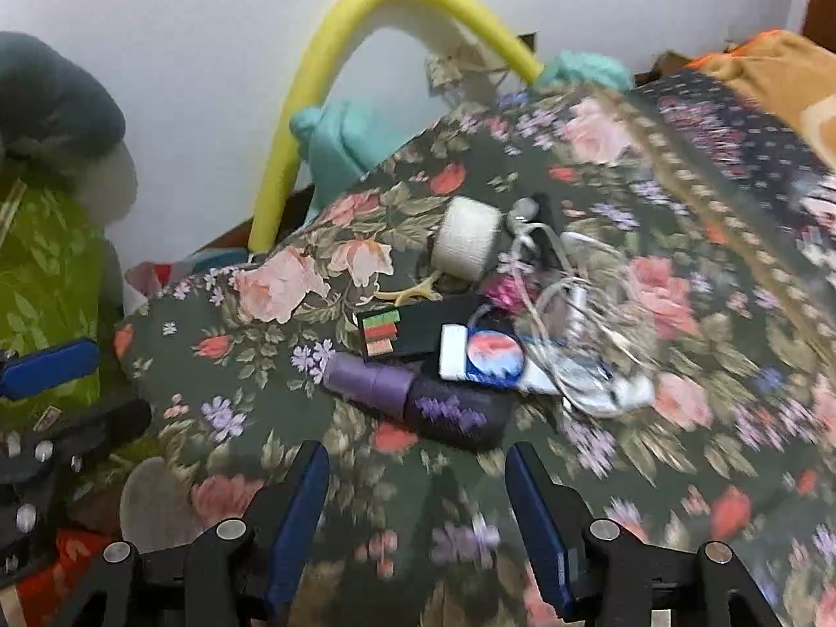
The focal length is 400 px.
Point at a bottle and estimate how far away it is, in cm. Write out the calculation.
Location: (455, 414)
Opposite edges: (408, 427), (422, 376)
Span in pixels = √((422 - 408)² + (427 - 376)²) = 53 px
Real span ≈ 2.3 cm
Depth = focal length × real span / span in pixels = 400 × 2.3 / 53 = 17.4 cm
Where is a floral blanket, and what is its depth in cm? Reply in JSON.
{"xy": [742, 246], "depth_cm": 21.2}
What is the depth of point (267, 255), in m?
0.234
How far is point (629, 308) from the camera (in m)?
0.202
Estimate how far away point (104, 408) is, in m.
0.110
